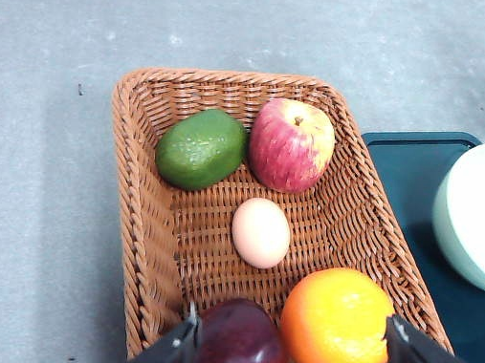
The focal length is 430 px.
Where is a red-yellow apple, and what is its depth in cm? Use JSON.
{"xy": [292, 132], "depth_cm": 33.6}
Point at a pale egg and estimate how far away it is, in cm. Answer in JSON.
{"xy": [260, 225], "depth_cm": 32.2}
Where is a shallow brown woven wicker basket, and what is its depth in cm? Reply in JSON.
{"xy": [182, 259], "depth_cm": 33.1}
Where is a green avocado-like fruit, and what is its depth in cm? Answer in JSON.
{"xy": [201, 149], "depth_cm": 32.9}
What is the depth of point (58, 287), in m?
0.310
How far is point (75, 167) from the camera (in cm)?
36.4
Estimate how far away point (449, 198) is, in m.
0.358
